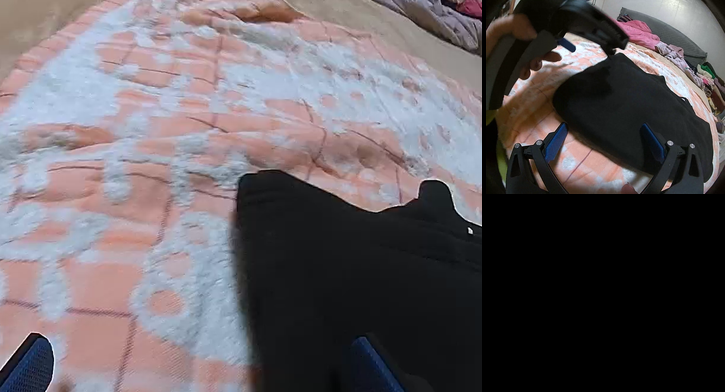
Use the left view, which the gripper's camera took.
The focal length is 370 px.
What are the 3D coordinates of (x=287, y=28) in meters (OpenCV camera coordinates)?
(0.060, -0.204, 0.412)

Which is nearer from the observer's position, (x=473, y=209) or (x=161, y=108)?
(x=161, y=108)

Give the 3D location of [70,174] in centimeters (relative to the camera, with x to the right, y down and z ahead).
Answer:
(-8.8, -1.3, 17.6)

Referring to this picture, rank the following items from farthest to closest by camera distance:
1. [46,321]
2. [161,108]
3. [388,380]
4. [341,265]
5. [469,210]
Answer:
[469,210] > [161,108] > [341,265] > [46,321] > [388,380]

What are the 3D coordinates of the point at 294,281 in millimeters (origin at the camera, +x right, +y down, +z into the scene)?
(23, 35, 150)

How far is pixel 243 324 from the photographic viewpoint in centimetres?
16.0

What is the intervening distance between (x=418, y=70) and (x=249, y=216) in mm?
451

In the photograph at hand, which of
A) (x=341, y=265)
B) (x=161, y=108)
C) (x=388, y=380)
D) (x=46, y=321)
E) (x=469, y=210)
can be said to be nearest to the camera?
(x=388, y=380)

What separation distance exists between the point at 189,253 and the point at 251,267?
33 mm

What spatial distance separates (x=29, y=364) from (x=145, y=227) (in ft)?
0.317

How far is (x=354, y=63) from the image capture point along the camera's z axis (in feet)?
1.280

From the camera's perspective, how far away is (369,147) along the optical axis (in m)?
0.258

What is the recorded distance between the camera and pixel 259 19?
0.400 metres

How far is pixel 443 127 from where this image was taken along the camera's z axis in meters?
0.362

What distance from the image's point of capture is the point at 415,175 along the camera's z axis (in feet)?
0.913

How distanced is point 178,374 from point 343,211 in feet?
0.366

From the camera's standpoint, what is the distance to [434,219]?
0.219 m

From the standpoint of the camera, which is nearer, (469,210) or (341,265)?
(341,265)

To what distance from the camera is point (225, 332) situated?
15.5 cm

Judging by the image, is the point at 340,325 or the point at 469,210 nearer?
the point at 340,325

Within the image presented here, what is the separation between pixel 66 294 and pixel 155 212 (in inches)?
2.37

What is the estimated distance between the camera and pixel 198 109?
0.831ft

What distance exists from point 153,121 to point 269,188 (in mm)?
92
